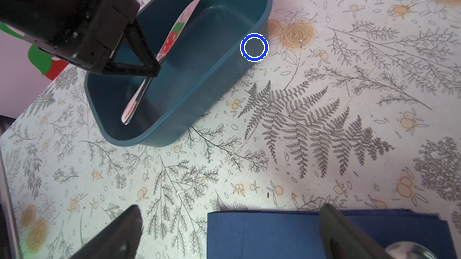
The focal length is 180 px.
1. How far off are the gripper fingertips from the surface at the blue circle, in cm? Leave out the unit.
17.2
